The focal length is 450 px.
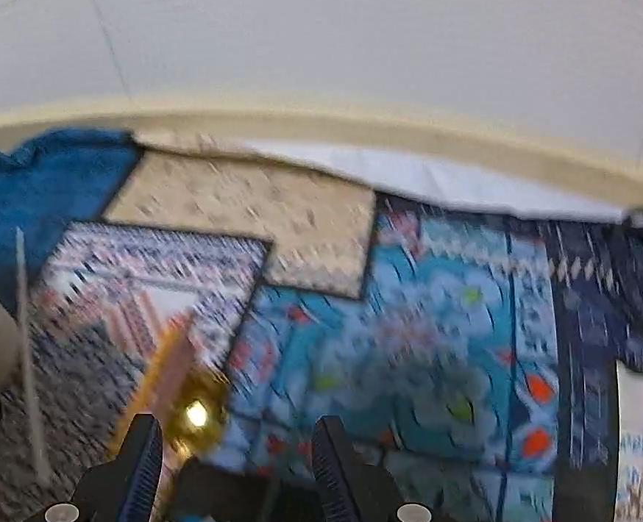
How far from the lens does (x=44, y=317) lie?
0.900ft

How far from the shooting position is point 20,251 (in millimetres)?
319

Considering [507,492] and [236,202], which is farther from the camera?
[236,202]

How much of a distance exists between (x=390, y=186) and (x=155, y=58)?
0.22 m

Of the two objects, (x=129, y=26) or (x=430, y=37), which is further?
(x=129, y=26)

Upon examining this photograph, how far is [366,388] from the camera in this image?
23.8 cm

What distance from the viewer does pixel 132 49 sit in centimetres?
33.3

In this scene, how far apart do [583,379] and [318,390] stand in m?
0.16

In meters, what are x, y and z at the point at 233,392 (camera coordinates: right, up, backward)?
(-0.047, -0.072, -0.238)

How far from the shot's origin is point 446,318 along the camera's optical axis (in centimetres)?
26.7

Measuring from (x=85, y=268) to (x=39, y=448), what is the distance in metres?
0.14

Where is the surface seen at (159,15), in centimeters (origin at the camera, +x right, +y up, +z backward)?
(-11.7, 20.0, -30.6)

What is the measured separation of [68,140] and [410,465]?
0.41m

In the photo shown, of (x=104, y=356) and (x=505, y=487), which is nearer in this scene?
(x=505, y=487)

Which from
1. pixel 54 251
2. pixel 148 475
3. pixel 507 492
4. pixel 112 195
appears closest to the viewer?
pixel 148 475

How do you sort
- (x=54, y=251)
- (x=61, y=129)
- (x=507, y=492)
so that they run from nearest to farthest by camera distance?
(x=507, y=492)
(x=54, y=251)
(x=61, y=129)

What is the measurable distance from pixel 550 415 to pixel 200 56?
1.153 ft

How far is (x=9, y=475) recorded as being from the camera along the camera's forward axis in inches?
7.78

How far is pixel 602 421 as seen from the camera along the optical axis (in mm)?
210

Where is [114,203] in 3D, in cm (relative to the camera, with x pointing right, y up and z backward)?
(-16.9, 5.2, -34.8)

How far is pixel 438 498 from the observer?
7.79 inches

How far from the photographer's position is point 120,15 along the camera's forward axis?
0.31m
